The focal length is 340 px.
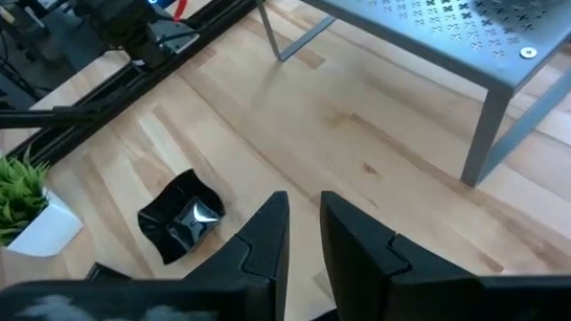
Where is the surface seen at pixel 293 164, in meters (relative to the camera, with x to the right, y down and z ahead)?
(0.009, 0.005, 0.412)

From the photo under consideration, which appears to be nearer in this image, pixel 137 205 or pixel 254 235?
pixel 254 235

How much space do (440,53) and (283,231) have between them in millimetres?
223

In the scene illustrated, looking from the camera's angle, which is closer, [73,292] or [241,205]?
[73,292]

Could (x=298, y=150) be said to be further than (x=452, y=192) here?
Yes

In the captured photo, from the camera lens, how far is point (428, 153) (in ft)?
1.228

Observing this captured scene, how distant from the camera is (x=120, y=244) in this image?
0.420 meters

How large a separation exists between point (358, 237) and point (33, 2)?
3066mm

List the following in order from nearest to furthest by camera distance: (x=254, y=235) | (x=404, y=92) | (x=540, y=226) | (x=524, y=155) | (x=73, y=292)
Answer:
(x=73, y=292), (x=254, y=235), (x=540, y=226), (x=524, y=155), (x=404, y=92)

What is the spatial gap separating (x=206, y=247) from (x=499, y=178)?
0.317 metres

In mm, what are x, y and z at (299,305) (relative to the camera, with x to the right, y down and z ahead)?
(13, 139, 330)

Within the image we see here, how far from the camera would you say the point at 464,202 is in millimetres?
338

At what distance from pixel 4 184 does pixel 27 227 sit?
0.058m

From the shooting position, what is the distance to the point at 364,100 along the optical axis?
1.419 feet

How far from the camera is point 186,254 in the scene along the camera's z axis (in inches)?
15.27

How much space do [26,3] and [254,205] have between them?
2872mm

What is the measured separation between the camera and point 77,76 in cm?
63.6

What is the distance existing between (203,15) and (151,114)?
20.9 cm

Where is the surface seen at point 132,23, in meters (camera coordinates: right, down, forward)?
(-0.221, -0.198, 0.478)

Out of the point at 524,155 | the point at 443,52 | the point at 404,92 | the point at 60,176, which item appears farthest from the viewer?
the point at 60,176

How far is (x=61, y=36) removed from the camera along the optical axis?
2036mm

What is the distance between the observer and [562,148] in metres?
0.338

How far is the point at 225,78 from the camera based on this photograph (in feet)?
1.718
